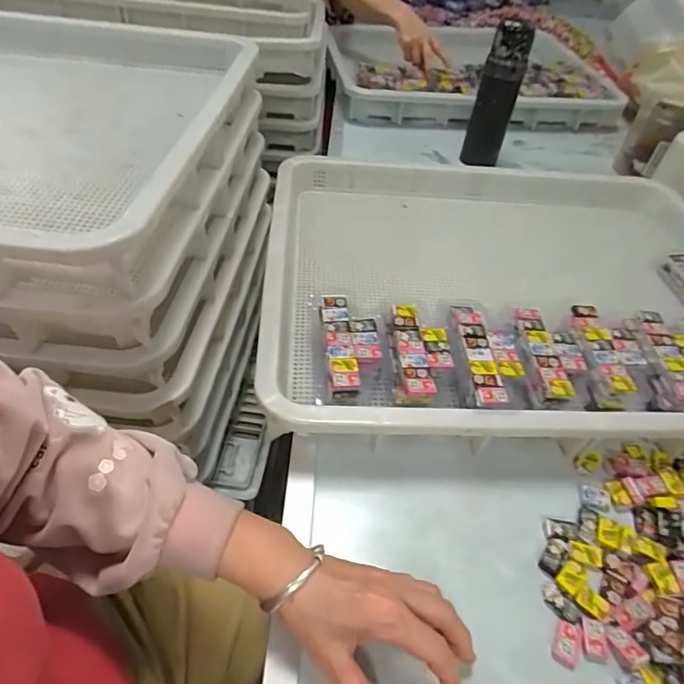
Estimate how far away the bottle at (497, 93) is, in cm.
86.3
